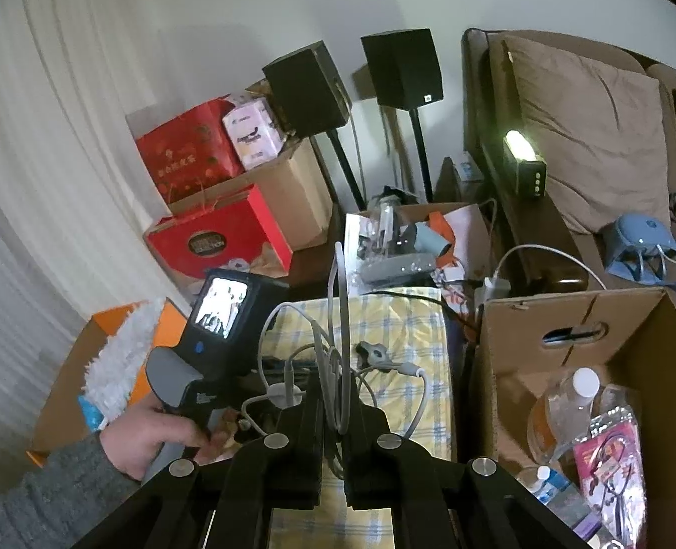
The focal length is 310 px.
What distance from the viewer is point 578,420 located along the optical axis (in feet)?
0.588

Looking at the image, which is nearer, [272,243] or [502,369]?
[502,369]

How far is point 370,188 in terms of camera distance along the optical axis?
1115 mm

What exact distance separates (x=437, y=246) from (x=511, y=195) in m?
0.205

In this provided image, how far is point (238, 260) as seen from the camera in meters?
0.749

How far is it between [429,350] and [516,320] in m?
0.100

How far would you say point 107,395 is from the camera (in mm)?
299

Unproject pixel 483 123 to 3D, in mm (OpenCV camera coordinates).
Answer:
(453, -481, 799)

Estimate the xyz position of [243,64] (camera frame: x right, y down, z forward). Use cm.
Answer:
(-30.1, -70.4, 80.2)

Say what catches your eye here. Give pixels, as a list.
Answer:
- grey knit sleeve (38, 513)
- grey cable (344, 328)

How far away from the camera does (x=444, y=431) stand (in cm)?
24.2

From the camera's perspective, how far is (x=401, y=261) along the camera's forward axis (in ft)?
1.989

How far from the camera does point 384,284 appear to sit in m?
0.619

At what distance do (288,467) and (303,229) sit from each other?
0.755 metres

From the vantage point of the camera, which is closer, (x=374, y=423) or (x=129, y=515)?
(x=129, y=515)

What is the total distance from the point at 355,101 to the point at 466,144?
40.4 cm

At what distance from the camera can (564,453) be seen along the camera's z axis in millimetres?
217

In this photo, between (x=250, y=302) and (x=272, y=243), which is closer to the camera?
(x=250, y=302)
